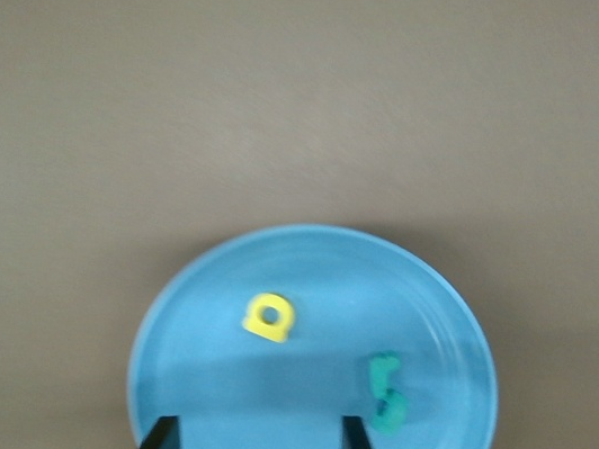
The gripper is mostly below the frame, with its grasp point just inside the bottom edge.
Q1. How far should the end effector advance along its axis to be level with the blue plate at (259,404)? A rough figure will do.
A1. 9 cm

